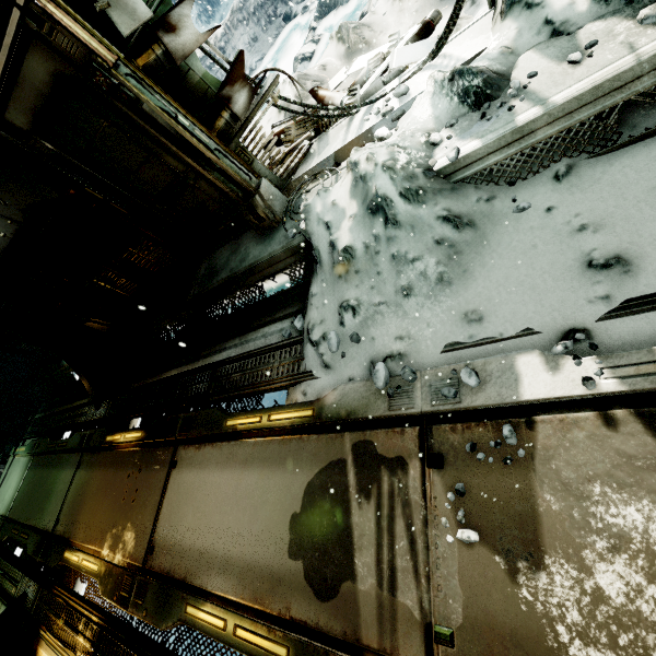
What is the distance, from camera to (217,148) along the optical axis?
3.86m

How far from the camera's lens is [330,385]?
10.9 feet

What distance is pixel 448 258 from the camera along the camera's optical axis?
2.80 m

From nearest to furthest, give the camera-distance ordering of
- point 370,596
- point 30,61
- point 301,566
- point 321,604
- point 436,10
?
1. point 370,596
2. point 321,604
3. point 301,566
4. point 30,61
5. point 436,10

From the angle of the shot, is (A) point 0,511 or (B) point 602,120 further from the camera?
(A) point 0,511

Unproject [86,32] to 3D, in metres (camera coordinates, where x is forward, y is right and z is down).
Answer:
(3.04, -2.08, -2.56)

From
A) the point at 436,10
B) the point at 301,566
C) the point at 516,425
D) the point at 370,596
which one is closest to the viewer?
the point at 516,425

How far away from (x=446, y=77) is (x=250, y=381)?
362 centimetres

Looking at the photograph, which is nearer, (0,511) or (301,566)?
(301,566)

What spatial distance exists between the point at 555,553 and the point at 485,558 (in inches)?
14.6

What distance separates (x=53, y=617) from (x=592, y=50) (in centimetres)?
864

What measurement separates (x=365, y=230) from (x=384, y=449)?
75.6 inches

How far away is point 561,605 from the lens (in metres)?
1.73

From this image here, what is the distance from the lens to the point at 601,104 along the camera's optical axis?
2.26 m

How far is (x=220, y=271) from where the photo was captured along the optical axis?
4.99 m

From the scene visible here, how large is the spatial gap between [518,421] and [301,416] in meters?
1.90

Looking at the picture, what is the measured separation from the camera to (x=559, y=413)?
2.04 metres

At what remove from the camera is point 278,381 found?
12.6ft

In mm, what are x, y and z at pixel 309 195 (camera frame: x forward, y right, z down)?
(4169, -213, -1592)

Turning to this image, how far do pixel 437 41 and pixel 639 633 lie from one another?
182 inches

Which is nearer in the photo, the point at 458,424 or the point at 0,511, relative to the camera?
the point at 458,424

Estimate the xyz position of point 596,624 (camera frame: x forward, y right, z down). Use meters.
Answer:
(1.63, 1.26, 1.39)

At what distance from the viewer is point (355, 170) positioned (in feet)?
10.8
